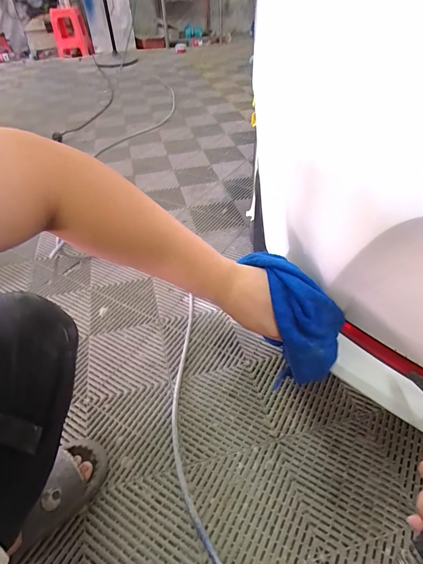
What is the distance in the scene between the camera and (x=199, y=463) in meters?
0.711

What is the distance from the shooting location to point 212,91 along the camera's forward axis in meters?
2.551

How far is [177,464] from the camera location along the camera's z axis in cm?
70.9

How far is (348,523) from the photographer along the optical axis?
0.630 meters

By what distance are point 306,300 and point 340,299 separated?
0.053m

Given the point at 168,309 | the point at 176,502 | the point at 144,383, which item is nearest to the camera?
the point at 176,502

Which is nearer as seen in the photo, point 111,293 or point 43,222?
point 43,222

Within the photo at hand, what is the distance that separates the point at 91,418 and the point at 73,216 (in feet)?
2.071

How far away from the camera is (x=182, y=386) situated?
0.852m

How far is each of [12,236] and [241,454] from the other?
2.120 ft

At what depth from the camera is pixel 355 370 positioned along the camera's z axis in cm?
46.2

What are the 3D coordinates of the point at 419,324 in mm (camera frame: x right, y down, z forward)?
(227, 47, 364)

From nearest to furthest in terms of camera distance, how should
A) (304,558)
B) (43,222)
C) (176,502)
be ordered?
(43,222)
(304,558)
(176,502)

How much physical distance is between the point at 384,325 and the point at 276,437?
45.7 centimetres

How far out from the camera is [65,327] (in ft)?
1.575

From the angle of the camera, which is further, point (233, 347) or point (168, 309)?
point (168, 309)

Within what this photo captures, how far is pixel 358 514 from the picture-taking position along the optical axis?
2.101 feet

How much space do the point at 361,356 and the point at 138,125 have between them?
2.384 metres

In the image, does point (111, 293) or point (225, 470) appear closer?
point (225, 470)

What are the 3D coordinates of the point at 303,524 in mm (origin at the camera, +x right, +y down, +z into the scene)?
(174, 459, 631)

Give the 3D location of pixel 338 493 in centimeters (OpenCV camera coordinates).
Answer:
(25.4, 42.4, 66.9)

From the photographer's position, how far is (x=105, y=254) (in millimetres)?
368

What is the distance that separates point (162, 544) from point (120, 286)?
29.21 inches
